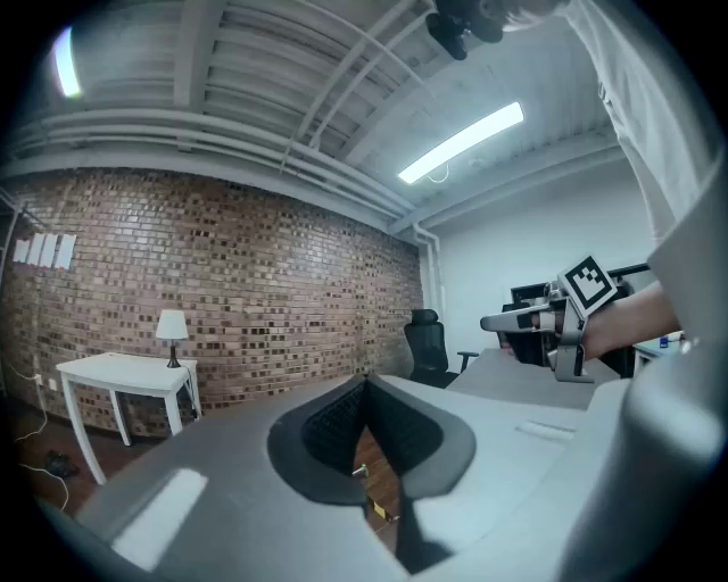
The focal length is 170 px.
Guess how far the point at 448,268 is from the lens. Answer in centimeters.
249.0 cm
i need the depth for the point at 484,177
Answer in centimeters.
154.9 cm
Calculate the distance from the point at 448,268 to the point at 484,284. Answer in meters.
0.587 m
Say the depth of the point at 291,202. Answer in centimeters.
165.4 cm
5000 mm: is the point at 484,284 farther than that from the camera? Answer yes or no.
No
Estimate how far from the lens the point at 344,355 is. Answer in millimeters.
1772 mm
